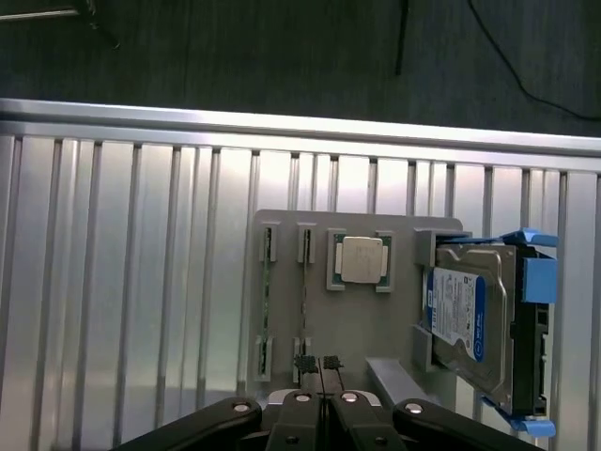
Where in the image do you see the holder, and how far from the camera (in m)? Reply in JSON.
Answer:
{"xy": [394, 310], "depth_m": 0.363}

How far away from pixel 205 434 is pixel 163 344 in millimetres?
304

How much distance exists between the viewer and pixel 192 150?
0.372m

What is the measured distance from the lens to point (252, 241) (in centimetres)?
36.8

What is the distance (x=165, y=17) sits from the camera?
1244 millimetres

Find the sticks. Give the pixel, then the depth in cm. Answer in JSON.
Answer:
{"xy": [265, 301], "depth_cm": 35.5}

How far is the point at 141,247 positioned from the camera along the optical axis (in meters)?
0.367

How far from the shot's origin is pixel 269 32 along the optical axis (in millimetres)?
1253

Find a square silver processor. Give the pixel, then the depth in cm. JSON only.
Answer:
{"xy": [360, 259], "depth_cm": 35.1}

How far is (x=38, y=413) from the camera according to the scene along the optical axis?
360mm

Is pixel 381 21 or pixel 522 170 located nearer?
pixel 522 170

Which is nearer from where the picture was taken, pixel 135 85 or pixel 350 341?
pixel 350 341

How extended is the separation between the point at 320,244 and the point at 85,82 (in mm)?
1234

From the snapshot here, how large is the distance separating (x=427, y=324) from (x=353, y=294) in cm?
7.3

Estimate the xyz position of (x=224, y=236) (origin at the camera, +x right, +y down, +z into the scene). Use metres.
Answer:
(-0.075, 0.006, 0.370)

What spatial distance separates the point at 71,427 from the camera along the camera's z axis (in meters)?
0.360

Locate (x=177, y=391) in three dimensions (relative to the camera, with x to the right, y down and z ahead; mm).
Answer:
(-121, 160, 363)

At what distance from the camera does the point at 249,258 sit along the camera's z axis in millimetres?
369

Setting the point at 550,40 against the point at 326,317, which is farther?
the point at 550,40

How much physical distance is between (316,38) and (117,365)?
1219 mm
